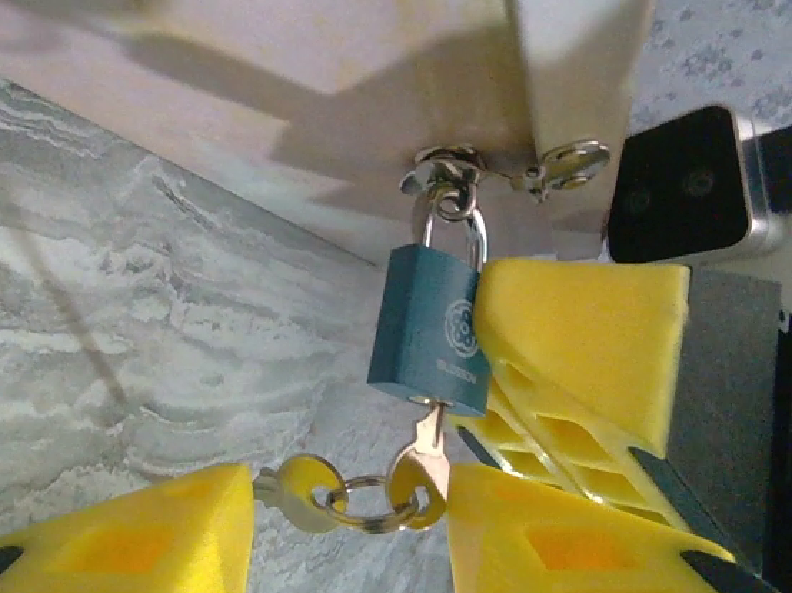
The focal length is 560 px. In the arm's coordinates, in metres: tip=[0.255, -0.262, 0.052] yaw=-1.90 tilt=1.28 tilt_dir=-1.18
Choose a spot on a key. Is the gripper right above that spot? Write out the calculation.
Key: pixel (425, 455)
Going straight down, the gripper lands at: (349, 494)
Offset right in the picture ≈ 0.003 m
Offset up in the picture ≈ 0.006 m
Picture right, in the arm's axes = (cos(yaw), sin(yaw)) = (cos(-1.90), sin(-1.90)) = (-0.323, -0.946)
Picture up, in the arm's axes = (-sin(yaw), cos(yaw)) = (0.946, -0.323)
Move = offset right · picture right + offset up · picture up = 0.003 · (-0.323, -0.946) + 0.006 · (0.946, -0.323) = (0.005, -0.005) m
New position = tip + move = (0.255, -0.262) + (0.005, -0.005) = (0.260, -0.267) m
Distance to move = √(0.005² + (-0.005)²) = 0.007 m
Lined up (within 0.02 m)? 0.007 < 0.02, so yes
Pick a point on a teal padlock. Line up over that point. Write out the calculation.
Teal padlock: pixel (432, 323)
Going straight down, the gripper lands at: (349, 494)
Offset right in the picture ≈ 0.000 m
Offset up in the picture ≈ 0.028 m
Picture right, in the arm's axes = (cos(yaw), sin(yaw)) = (cos(-1.90), sin(-1.90)) = (-0.323, -0.946)
Picture up, in the arm's axes = (-sin(yaw), cos(yaw)) = (0.946, -0.323)
Move = offset right · picture right + offset up · picture up = 0.000 · (-0.323, -0.946) + 0.028 · (0.946, -0.323) = (0.026, -0.009) m
New position = tip + move = (0.255, -0.262) + (0.026, -0.009) = (0.281, -0.271) m
Distance to move = √(0.026² + (-0.009)²) = 0.028 m
Lined up before moving (within 0.02 m)? 0.028 ≥ 0.02, so no
